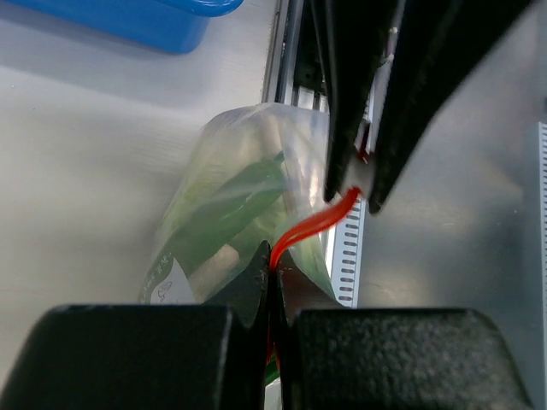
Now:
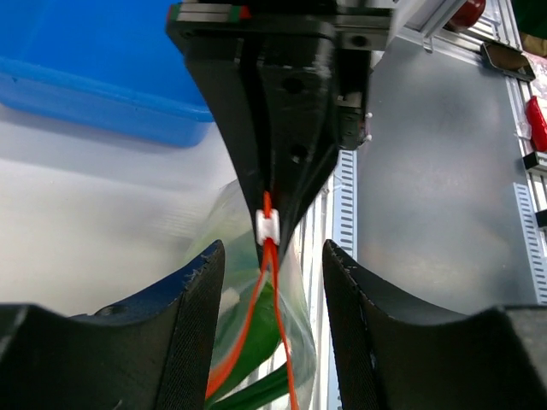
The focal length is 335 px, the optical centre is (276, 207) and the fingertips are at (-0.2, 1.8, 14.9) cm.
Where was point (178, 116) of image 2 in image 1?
[174, 7]
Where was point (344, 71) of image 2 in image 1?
out of view
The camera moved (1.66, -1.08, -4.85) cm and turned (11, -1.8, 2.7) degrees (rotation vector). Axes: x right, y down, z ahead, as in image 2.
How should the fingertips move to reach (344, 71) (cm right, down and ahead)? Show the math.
Same point in image 1: out of view, so can't triangulate
Estimated depth ≈ 14.6 cm
Right of the camera = (x - centre x) · depth / focal length = (344 - 276) · 14.6 / 335 = 3.0 cm
Down from the camera = (y - centre y) · depth / focal length = (71 - 207) · 14.6 / 335 = -5.9 cm
Offset = (right, down, depth) - fingertips = (3.0, -5.9, 14.6) - (-0.2, 1.8, 14.9) = (3.2, -7.7, -0.3) cm
Would the fingertips close on that exact spot? no
